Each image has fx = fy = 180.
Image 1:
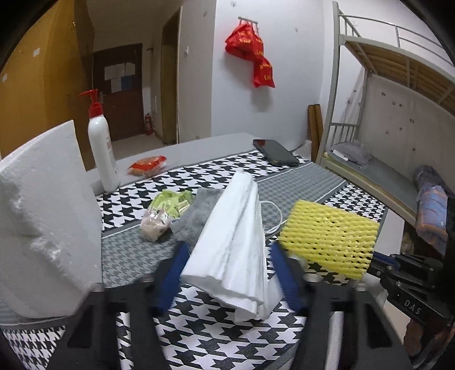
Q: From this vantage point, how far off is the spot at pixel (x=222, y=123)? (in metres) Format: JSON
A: {"estimate_m": 1.358}
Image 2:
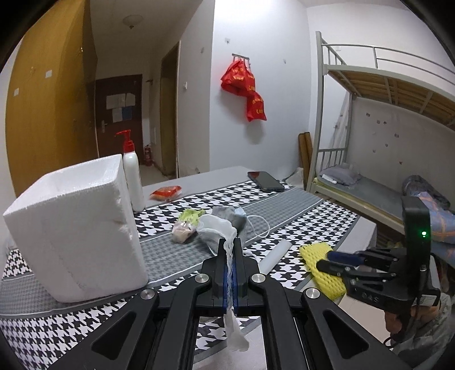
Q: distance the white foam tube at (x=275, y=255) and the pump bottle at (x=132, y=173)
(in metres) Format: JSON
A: {"estimate_m": 0.344}
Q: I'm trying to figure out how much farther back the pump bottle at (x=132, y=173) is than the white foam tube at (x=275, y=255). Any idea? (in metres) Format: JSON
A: {"estimate_m": 0.086}
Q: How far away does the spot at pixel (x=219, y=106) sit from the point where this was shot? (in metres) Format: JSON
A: {"estimate_m": 1.349}
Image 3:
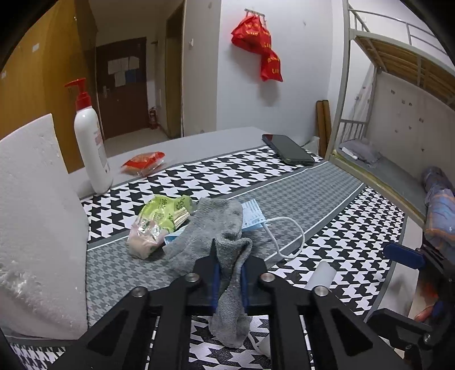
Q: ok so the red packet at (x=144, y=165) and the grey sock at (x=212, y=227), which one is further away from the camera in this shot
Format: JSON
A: {"estimate": "red packet"}
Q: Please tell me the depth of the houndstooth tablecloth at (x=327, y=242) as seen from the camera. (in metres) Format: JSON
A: {"estimate_m": 0.186}
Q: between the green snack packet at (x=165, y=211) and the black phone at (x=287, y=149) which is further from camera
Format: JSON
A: {"estimate": "black phone"}
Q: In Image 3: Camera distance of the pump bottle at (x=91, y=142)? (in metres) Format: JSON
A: {"estimate_m": 0.196}
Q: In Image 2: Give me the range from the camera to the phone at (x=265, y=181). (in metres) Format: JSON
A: {"estimate_m": 0.568}
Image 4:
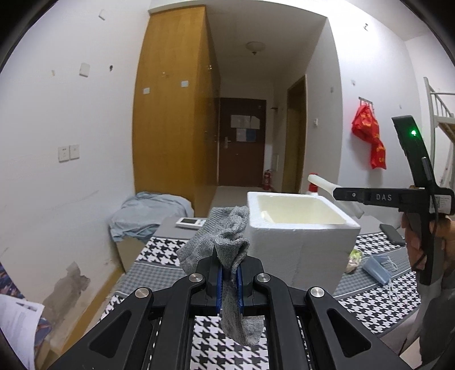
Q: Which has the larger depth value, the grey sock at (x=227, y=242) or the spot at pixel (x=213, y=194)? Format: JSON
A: {"estimate": "spot at pixel (x=213, y=194)"}
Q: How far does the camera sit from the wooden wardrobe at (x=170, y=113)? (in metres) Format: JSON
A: {"estimate_m": 1.300}
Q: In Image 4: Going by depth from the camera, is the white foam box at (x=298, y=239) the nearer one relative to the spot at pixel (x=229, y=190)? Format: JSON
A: {"estimate": true}
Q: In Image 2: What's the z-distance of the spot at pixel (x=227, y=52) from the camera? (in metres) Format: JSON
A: {"estimate_m": 1.155}
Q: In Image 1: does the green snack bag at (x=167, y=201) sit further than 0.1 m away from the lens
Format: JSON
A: {"estimate": true}
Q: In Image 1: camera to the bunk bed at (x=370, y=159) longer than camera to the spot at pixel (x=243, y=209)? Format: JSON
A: {"estimate": true}
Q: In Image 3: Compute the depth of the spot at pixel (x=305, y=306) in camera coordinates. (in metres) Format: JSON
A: {"estimate_m": 0.062}
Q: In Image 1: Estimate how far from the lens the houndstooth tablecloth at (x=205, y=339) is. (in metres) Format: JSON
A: {"estimate_m": 0.117}
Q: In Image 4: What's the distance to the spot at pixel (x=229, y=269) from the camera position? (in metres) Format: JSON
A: {"estimate_m": 0.092}
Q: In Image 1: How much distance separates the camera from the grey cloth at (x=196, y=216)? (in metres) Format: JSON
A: {"estimate_m": 0.180}
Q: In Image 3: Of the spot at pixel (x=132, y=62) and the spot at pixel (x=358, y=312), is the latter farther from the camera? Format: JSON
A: {"estimate": false}
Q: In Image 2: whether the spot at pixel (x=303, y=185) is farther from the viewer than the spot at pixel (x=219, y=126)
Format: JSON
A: {"estimate": true}
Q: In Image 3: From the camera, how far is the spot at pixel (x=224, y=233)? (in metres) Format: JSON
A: {"estimate_m": 0.104}
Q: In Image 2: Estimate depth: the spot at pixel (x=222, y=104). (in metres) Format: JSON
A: {"estimate_m": 1.365}
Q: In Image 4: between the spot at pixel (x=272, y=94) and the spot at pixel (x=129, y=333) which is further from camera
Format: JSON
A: {"estimate": "spot at pixel (x=272, y=94)"}
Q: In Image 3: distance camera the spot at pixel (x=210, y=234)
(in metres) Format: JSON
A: {"estimate_m": 0.124}
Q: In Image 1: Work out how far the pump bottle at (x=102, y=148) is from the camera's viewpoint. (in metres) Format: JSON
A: {"estimate_m": 0.239}
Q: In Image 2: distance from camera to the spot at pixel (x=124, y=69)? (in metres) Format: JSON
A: {"estimate_m": 2.409}
